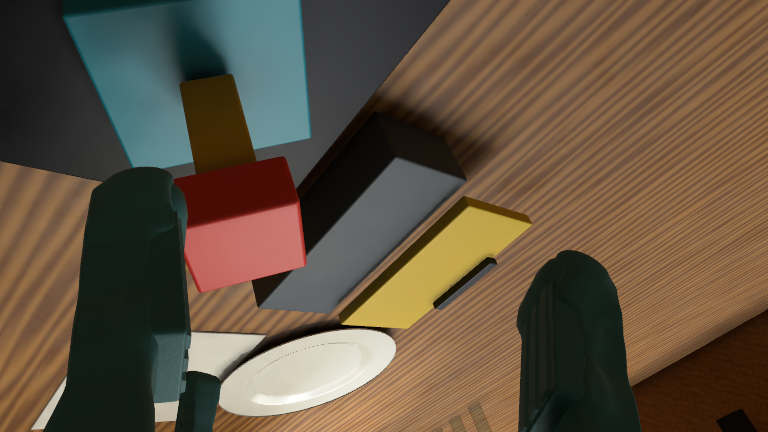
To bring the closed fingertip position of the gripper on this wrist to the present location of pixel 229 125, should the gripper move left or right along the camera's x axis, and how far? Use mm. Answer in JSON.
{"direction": "left", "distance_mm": 71}

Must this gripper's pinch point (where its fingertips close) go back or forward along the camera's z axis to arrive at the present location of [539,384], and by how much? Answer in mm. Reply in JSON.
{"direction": "back", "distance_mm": 22}

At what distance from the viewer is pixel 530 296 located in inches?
4.84

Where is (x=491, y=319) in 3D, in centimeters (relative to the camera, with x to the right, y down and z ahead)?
(15.8, 15.2, 84.7)

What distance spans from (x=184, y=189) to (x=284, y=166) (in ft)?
0.139

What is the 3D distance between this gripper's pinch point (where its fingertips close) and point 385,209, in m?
0.329

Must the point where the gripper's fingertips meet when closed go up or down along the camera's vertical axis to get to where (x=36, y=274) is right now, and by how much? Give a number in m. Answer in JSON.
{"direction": "down", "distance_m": 0.039}

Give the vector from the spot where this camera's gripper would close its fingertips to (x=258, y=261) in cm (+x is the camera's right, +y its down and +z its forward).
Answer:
(-5.3, 1.3, 14.0)

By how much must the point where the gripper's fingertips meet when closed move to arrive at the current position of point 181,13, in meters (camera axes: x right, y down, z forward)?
(-0.093, -0.105, 0.154)

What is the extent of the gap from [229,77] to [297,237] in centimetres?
10.1

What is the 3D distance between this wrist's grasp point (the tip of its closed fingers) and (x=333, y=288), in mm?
405

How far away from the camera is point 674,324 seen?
47.58 inches

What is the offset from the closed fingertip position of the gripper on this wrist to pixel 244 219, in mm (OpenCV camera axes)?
(-53, -6, 114)

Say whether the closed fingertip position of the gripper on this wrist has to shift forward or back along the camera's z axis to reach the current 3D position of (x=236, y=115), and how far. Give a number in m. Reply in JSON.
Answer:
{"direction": "forward", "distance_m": 0.162}

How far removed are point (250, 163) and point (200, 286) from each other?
2.45 inches

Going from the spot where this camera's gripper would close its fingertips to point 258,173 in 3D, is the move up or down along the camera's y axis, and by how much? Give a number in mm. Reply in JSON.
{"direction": "up", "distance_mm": 26}

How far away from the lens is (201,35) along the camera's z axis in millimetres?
289

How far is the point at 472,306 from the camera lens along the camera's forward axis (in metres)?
0.786

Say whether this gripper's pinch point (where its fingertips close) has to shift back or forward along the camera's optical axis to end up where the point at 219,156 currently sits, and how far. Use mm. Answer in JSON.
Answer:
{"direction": "forward", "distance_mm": 145}

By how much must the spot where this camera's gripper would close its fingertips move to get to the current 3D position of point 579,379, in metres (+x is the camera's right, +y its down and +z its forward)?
(0.036, 0.019, -0.028)
